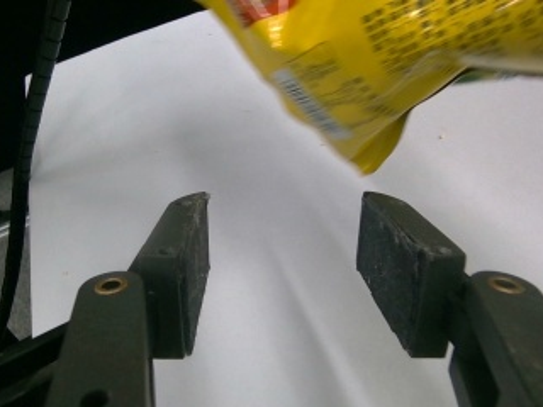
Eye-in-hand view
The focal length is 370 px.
<question>If you stretched a string from pixel x=302, y=294 straight to pixel x=481, y=183, how long would it be? [millimetres]</question>
<answer>A straight line from pixel x=302, y=294 to pixel x=481, y=183 would be 110mm long.</answer>
<question>How far is pixel x=207, y=144 from me, looking through this camera? [millimetres]</question>
<answer>From where the picture was taken, pixel x=207, y=144 is about 246mm away.</answer>
<question>Does pixel x=60, y=209 or pixel x=504, y=236 sit farther from the camera?</question>
<answer>Between pixel x=60, y=209 and pixel x=504, y=236, the one lying at greater depth is pixel x=60, y=209.</answer>
<question>Say which is nearer to the lens: pixel x=302, y=294 or pixel x=396, y=295.</question>
<answer>Looking at pixel x=302, y=294 and pixel x=396, y=295, the camera sits closer to pixel x=396, y=295.</answer>
<question>Estimate the camera's range to pixel x=481, y=183. [millimetres]</question>
<answer>From the viewpoint of this photo, pixel x=481, y=183 is 196mm away.</answer>
